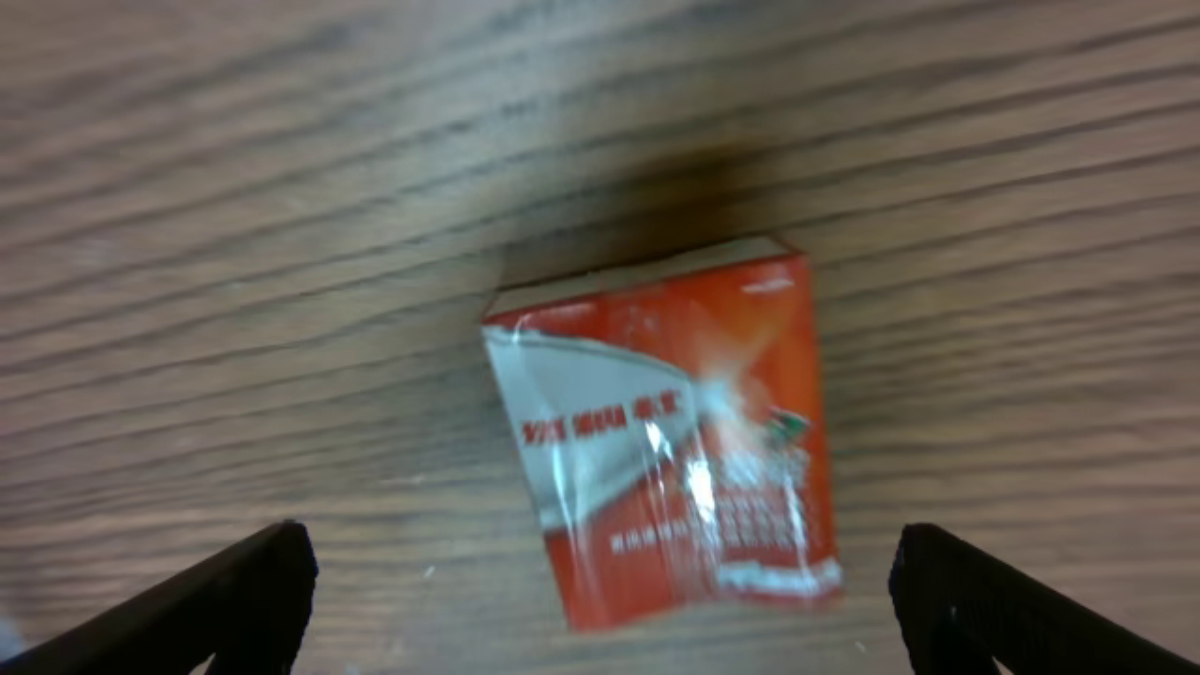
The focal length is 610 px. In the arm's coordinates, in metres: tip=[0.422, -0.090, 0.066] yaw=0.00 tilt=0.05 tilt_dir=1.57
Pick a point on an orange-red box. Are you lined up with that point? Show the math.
Orange-red box: at (651, 355)
Going straight down, the gripper lands at: (595, 424)
Error right in the image ≈ 0.012 m
Error up in the image ≈ 0.016 m
Image right, in the arm's axes = (cos(yaw), sin(yaw)) = (cos(0.00), sin(0.00)) = (1.000, 0.000)
Image up, in the arm's axes = (-sin(yaw), cos(yaw)) = (0.000, 1.000)
Move = error right × image right + error up × image up = 0.012 × (1.000, 0.000) + 0.016 × (0.000, 1.000) = (0.012, 0.016) m
New position = tip + move = (0.422, -0.090) + (0.012, 0.016) = (0.434, -0.074) m
Distance to move = √(0.012² + 0.016²) = 0.02000 m
Lined up (within 0.02 m)? 0.02000 ≥ 0.02, so no
